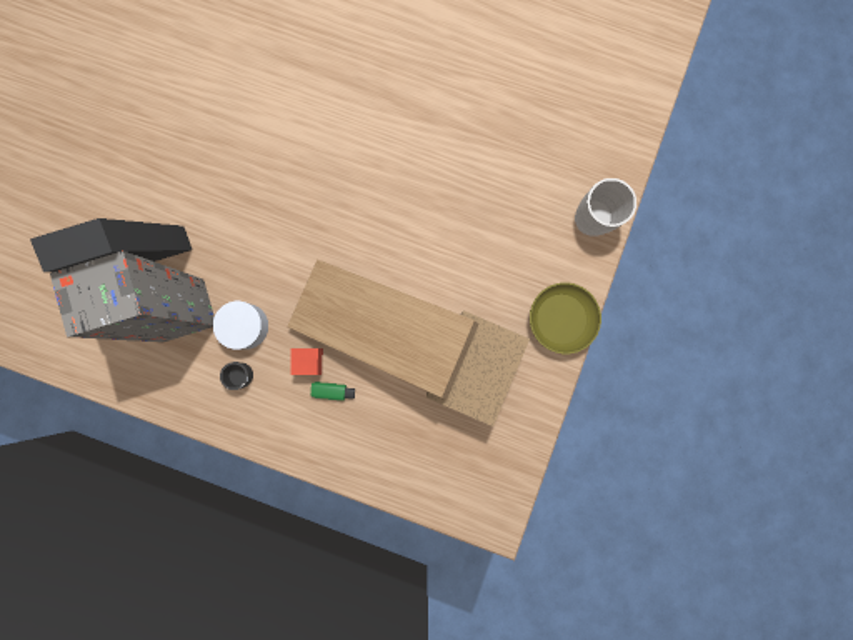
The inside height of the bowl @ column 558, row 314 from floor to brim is 0.018 m.
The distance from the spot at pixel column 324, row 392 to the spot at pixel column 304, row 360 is 0.046 m.
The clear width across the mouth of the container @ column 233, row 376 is 0.027 m.
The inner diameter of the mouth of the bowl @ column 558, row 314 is 0.078 m.
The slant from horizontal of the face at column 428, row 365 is 21°.
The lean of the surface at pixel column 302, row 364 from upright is 90°.
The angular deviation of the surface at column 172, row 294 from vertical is 0°.
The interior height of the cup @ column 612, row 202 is 0.065 m.
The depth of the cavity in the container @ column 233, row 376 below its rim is 0.022 m.
